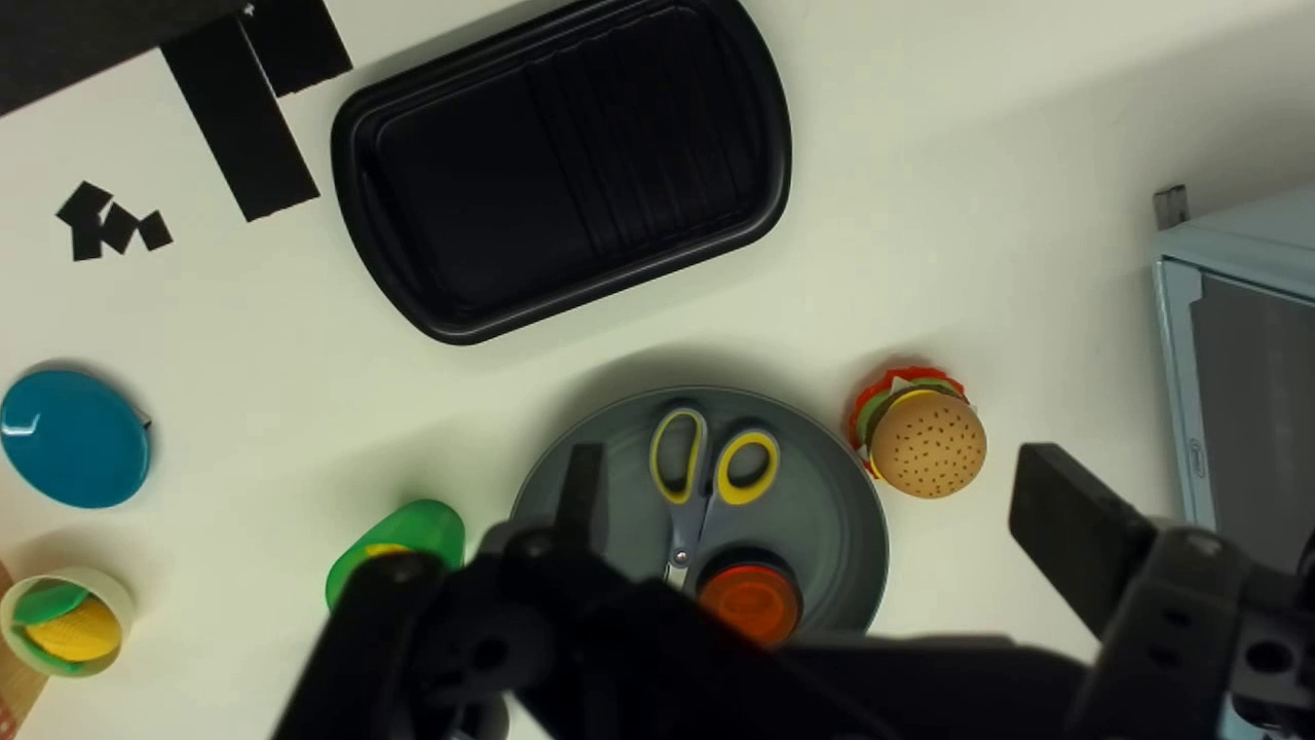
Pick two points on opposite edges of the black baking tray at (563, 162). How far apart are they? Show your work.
True span ≈ 25.6 cm
Opposite edges: (351, 236), (779, 81)
Span in pixels = √((779 − 351)² + (236 − 81)²) = 455 px
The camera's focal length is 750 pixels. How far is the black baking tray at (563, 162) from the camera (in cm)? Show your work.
Depth = focal length × true span / span in pixels = 750 × 25.6 / 455 = 42.2 cm
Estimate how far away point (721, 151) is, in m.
0.442
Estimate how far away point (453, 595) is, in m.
0.110
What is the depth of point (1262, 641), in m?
0.112
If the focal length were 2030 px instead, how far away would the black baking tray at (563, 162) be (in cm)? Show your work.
Depth = focal length × true span / span in pixels = 2030 × 25.6 / 455 = 114.2 cm
